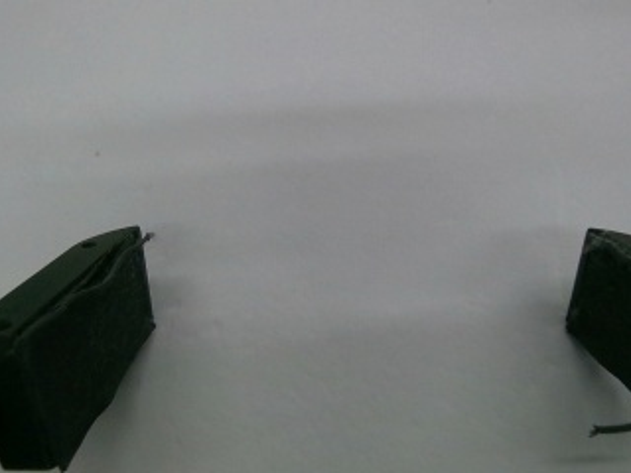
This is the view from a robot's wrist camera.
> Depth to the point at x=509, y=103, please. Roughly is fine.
about 12 cm
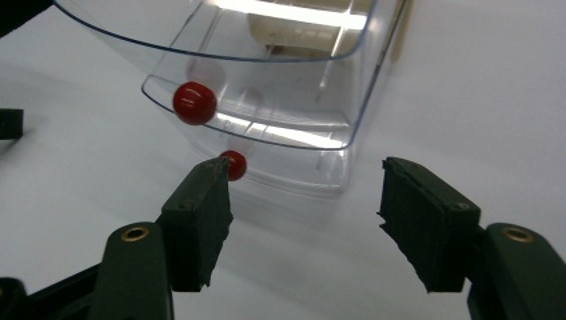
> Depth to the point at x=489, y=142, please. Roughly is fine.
about 19 cm
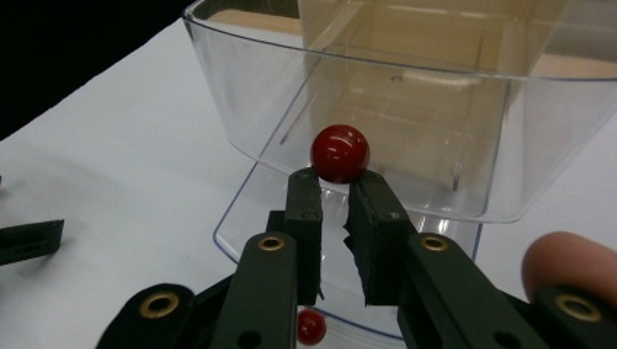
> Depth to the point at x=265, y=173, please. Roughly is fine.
about 27 cm
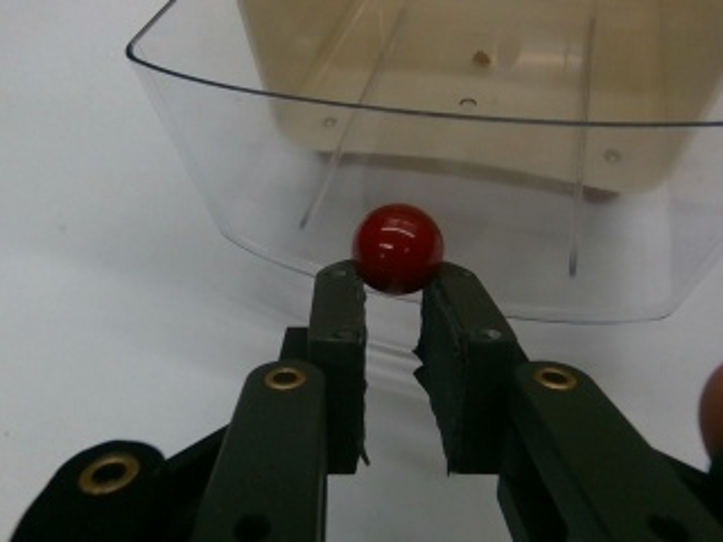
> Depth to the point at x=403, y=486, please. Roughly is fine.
about 12 cm
